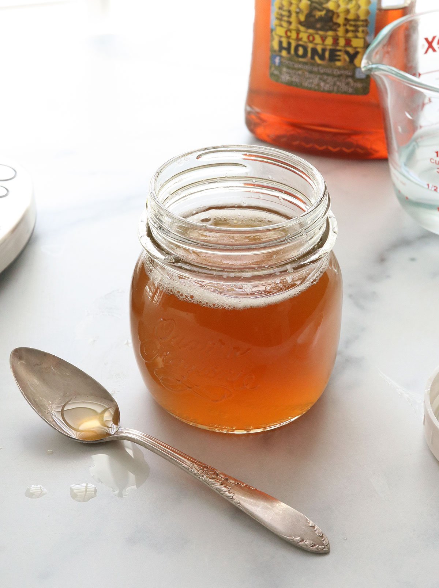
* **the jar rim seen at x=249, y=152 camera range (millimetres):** 394
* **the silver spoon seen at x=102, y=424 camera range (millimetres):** 372
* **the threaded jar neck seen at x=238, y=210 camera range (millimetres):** 402
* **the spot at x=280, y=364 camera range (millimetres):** 354
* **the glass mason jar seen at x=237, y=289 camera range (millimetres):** 350
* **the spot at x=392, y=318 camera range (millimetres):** 437
